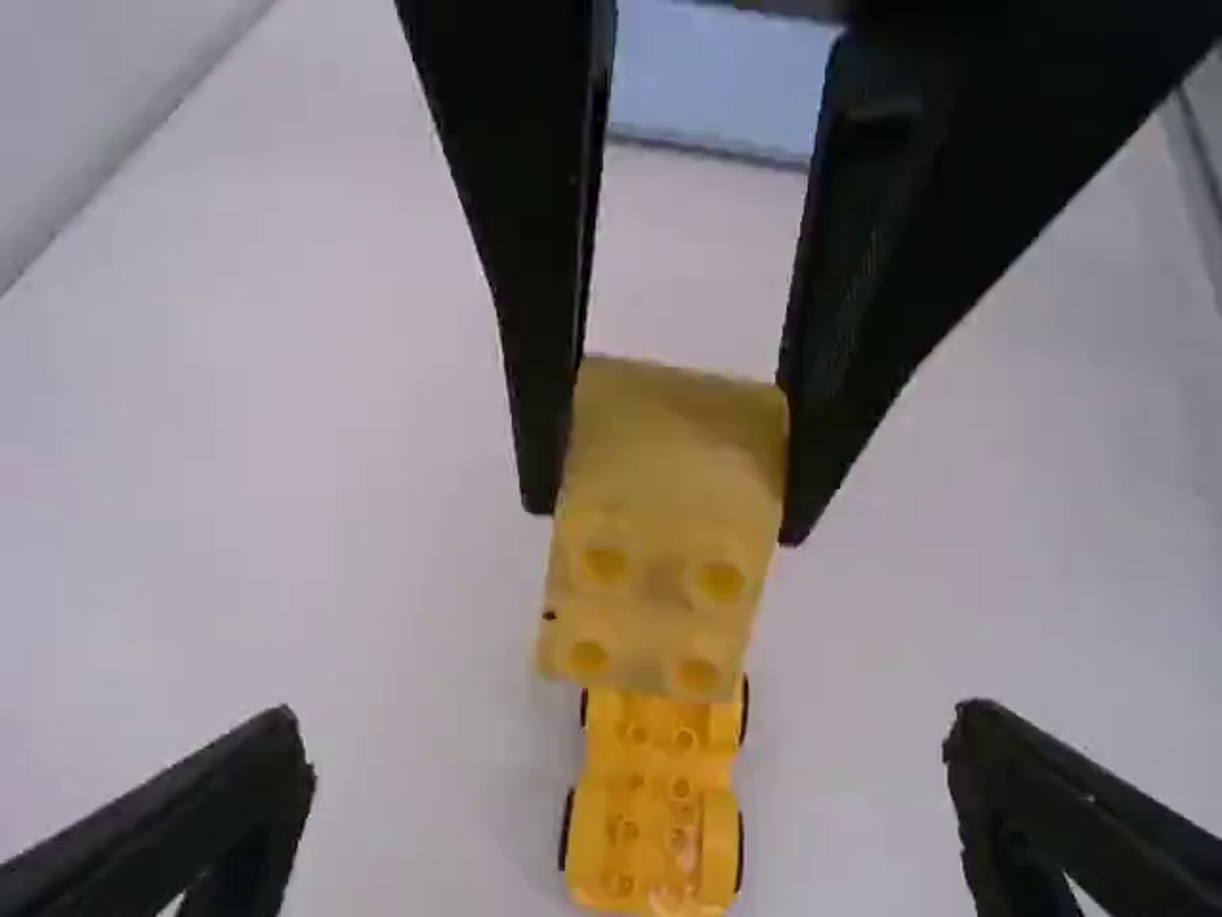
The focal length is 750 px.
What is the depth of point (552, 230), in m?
0.075
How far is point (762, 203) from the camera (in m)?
0.455
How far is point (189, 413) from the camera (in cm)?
36.3
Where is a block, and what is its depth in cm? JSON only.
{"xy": [673, 488], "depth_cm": 9.9}
